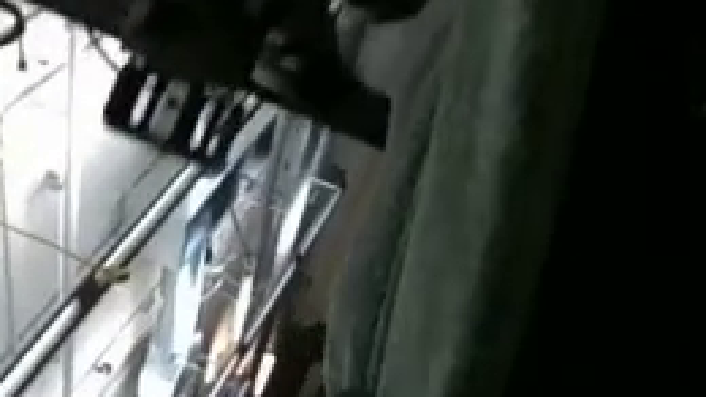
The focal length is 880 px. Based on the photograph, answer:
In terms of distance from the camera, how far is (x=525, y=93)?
0.274 ft

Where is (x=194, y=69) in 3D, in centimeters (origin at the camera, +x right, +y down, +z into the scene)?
(-6.8, -5.3, 36.9)

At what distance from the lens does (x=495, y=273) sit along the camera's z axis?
0.085 meters

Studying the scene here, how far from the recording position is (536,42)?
8.3 cm

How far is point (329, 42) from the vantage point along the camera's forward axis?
1.459ft

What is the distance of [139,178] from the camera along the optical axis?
15.613 feet

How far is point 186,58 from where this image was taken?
0.367 meters

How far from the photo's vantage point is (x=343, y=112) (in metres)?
0.507

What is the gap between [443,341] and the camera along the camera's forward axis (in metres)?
0.088

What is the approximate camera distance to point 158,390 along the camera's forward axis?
4.932m
